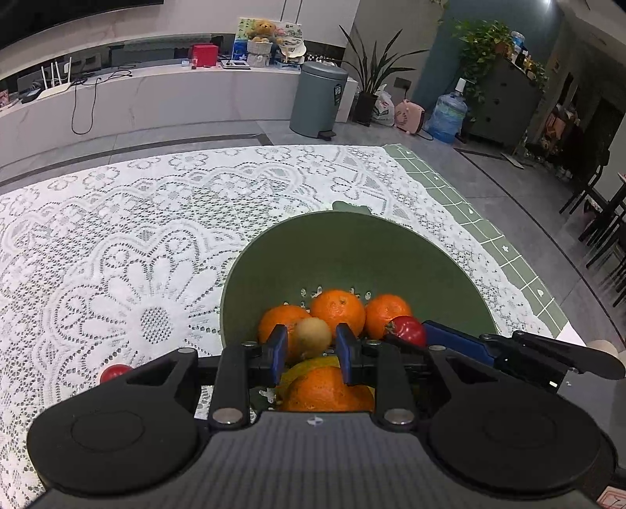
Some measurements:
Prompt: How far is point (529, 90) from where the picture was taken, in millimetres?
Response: 2097 millimetres.

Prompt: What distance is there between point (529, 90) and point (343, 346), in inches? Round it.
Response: 141 inches.

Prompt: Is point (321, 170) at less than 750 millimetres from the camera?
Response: Yes.

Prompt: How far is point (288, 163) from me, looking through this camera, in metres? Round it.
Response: 0.44 metres.

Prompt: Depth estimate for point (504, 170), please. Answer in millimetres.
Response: 2202 millimetres.

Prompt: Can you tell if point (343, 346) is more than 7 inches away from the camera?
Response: No.

